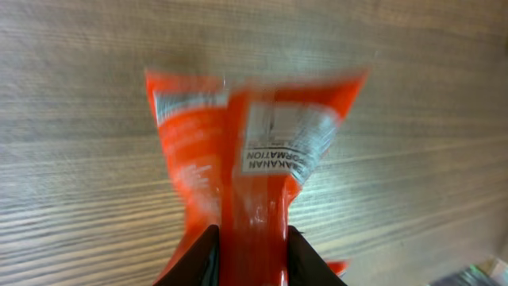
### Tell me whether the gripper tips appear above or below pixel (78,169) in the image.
below

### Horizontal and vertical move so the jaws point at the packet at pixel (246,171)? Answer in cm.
left by 0.2, up by 2.3

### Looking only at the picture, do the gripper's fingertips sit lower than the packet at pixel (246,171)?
yes

